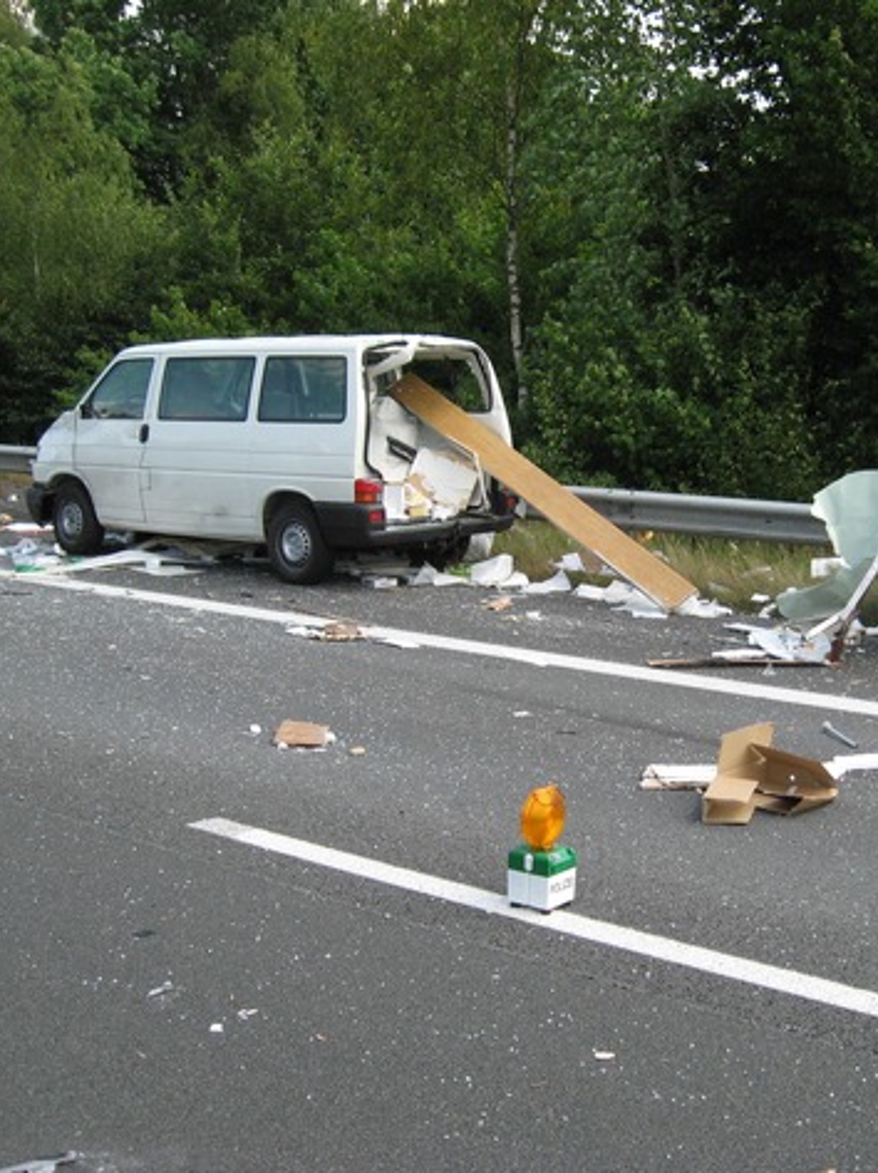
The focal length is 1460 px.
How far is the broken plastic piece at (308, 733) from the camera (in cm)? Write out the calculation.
Edge pixels: (274, 734), (335, 736)
Real size ≈ 28.5 cm
Size in pixels = √((335 − 274)² + (736 − 734)²) = 61 px
Depth = focal length × real size ÷ size in pixels = 1460 × 28.5 ÷ 61 = 682.1 cm
